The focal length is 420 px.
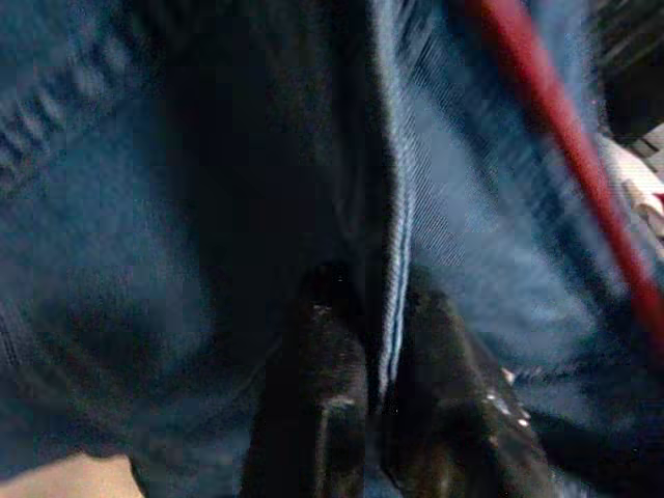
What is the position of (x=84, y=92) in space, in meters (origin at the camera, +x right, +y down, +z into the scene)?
(-0.058, -0.036, 0.098)

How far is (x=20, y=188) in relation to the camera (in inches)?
4.34

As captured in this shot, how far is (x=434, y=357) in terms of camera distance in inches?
2.42

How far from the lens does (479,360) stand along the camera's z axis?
61 millimetres

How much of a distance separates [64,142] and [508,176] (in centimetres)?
10.8

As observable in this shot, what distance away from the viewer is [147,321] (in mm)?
122

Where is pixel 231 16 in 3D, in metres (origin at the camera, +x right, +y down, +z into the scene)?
(-0.021, -0.046, 0.083)

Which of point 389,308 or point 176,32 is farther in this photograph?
point 176,32

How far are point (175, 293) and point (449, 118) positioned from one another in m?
0.08

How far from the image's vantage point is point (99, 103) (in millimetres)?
99

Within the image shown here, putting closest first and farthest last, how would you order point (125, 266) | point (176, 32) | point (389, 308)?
point (389, 308) → point (176, 32) → point (125, 266)

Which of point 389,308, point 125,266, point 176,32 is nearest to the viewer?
point 389,308

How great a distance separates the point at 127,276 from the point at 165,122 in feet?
0.15

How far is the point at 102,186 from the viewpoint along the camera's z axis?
107 millimetres

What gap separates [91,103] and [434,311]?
0.299 ft

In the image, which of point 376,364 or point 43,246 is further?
point 43,246

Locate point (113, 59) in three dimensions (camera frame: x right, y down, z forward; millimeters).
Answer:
(-50, -43, 95)

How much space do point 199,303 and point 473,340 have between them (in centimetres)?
8.0

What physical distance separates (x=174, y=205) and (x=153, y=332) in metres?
0.04

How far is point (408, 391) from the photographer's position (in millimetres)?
62

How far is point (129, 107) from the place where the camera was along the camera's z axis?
0.325 feet

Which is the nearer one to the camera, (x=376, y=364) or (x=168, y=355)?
(x=376, y=364)

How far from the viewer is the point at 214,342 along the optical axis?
4.83 inches
